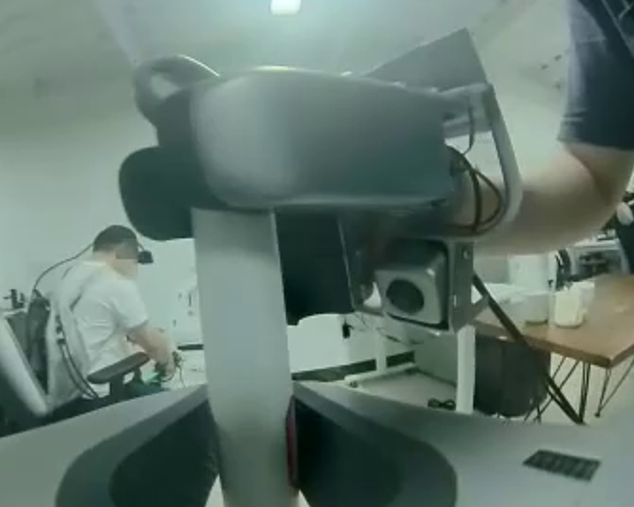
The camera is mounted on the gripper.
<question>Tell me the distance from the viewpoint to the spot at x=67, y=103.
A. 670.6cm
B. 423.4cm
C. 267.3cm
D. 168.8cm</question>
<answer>D. 168.8cm</answer>
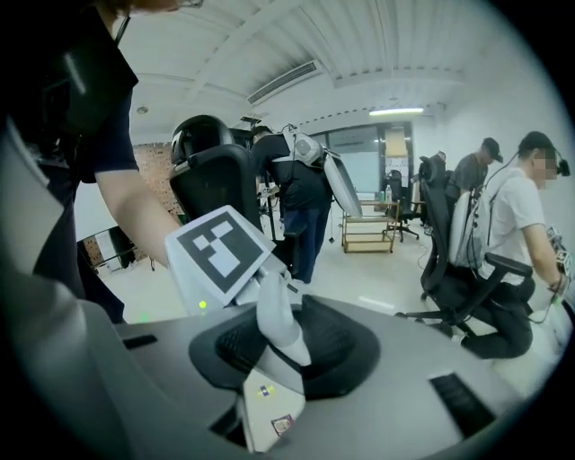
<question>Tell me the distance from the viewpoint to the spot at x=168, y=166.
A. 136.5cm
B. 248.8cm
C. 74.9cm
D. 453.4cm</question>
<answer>B. 248.8cm</answer>
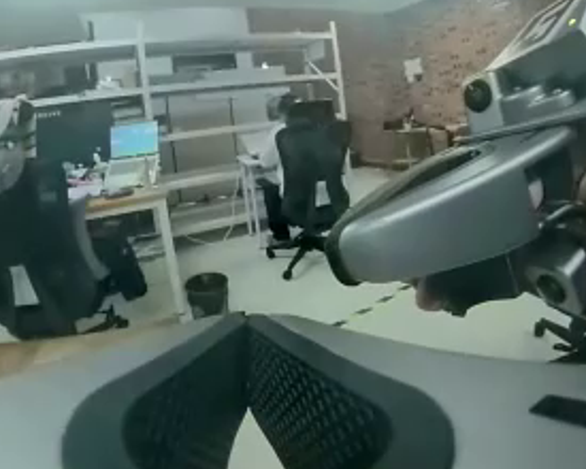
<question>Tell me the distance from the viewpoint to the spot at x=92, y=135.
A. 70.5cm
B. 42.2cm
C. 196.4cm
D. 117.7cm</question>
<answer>C. 196.4cm</answer>
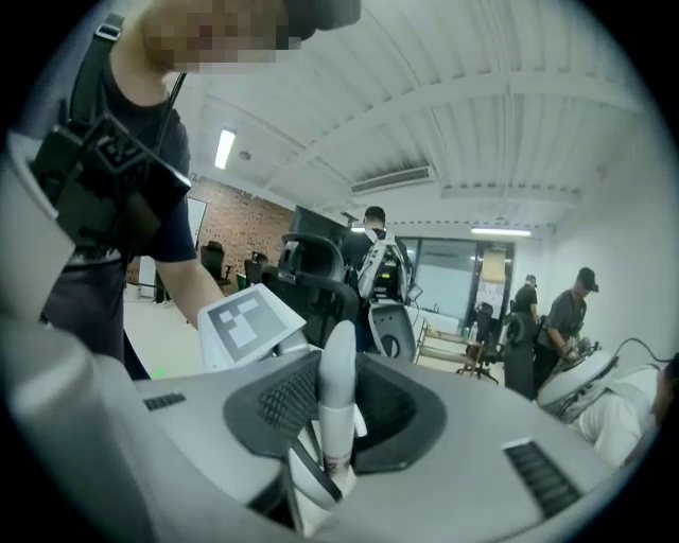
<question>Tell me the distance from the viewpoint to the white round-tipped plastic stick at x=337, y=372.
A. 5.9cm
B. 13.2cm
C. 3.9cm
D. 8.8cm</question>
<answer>D. 8.8cm</answer>
